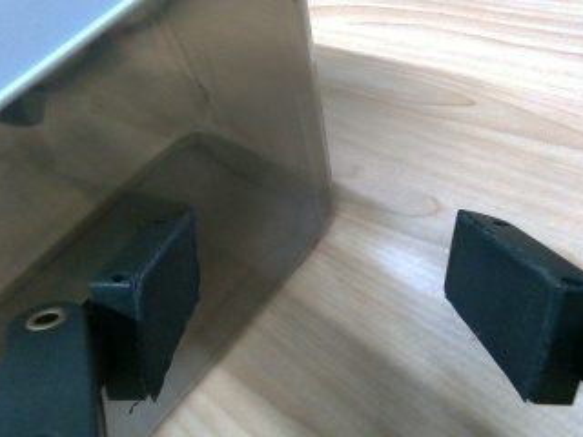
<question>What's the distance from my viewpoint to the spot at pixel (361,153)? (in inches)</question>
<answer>roughly 7.6in</answer>
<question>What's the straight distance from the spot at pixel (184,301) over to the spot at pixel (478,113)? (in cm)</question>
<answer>roughly 16.4cm</answer>
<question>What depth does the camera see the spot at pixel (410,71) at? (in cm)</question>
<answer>roughly 21.7cm</answer>
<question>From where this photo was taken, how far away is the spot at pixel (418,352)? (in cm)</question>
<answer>roughly 13.3cm</answer>
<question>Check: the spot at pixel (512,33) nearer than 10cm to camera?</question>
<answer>no</answer>
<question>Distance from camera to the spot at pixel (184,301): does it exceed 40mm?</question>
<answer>yes</answer>
